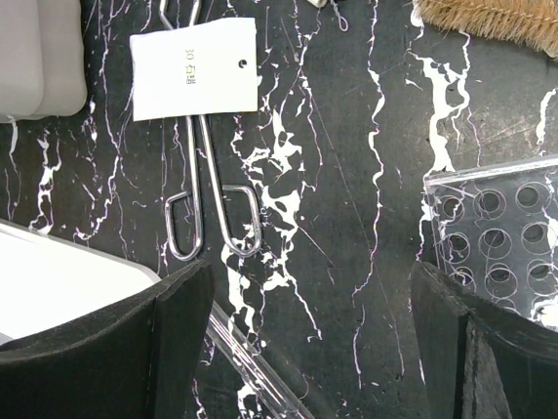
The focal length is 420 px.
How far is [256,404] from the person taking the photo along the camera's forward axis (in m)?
0.295

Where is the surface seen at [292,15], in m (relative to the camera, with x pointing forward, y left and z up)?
(0.264, -0.009, 0.119)

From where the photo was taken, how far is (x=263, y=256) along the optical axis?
0.932ft

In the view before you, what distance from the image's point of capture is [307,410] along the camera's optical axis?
27.6cm

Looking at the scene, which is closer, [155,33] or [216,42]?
[216,42]

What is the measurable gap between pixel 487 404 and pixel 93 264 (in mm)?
324

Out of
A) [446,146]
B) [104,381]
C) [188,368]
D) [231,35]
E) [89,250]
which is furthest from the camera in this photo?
[89,250]

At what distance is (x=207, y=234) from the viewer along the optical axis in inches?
11.97

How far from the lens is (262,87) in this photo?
0.905 feet

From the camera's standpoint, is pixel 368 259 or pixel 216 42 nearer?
pixel 368 259

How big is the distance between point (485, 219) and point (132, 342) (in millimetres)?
190

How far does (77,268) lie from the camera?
34.9 centimetres

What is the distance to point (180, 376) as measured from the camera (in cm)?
12.1

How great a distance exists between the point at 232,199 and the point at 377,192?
0.100 metres

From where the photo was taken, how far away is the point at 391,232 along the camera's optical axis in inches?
9.55

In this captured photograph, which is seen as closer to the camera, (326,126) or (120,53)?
(326,126)

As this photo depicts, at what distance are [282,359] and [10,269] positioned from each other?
25.3 cm

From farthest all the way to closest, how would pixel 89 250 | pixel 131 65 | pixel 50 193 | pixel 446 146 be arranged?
pixel 50 193
pixel 89 250
pixel 131 65
pixel 446 146

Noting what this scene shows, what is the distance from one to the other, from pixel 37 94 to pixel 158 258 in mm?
135

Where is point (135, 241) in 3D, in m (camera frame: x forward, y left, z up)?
(0.335, 0.108, -0.025)

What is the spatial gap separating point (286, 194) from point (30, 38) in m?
0.193

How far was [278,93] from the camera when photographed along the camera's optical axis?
0.271 meters

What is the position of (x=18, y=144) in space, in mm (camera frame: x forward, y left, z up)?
(389, 220, 55)
